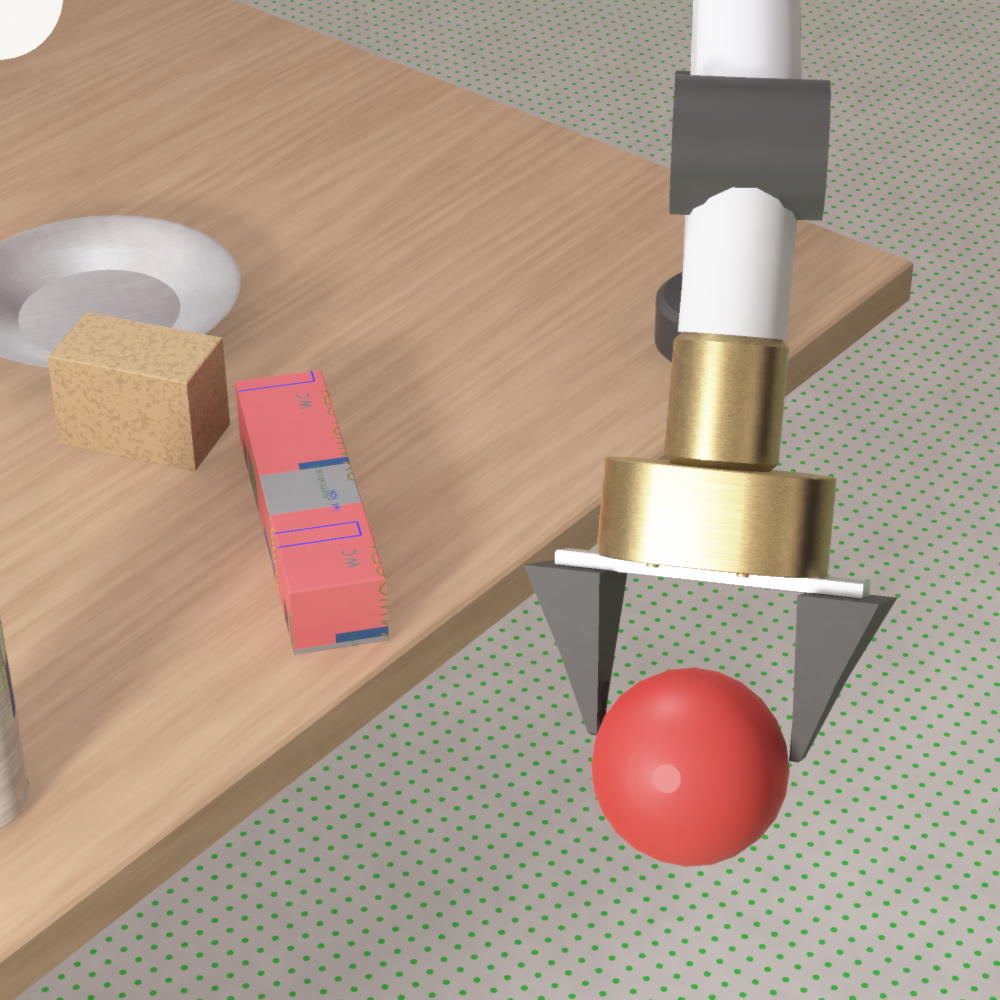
Is the camera closer to the box at (140,391) than to the point at (350,59)?
Answer: Yes
Give the depth of the plate at (109,280) relative to the camera. Reply in plain English.
Answer: Somewhere near 1.48 metres.
Which is nearer to the camera, would you say: the point at (712,343) or the point at (926,608)? Reply in plain English.
Answer: Should be the point at (712,343).
How far does the point at (46,323) lie from the point of view of this shot? Reply in plain English.
Answer: Close to 1.44 metres.
